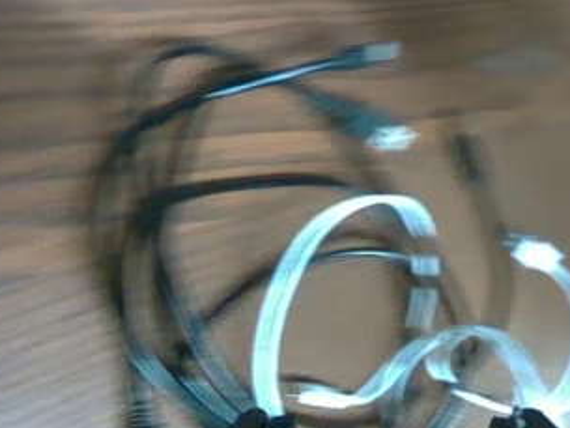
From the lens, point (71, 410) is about 22.1 cm away.
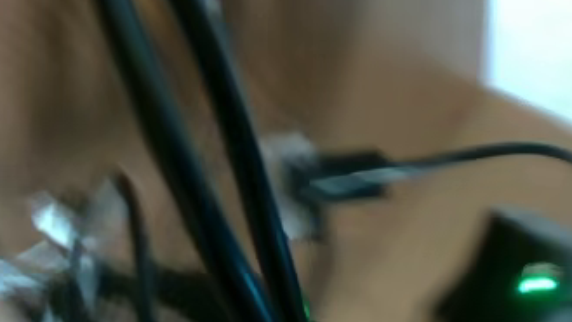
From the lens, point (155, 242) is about 40.0 cm away.
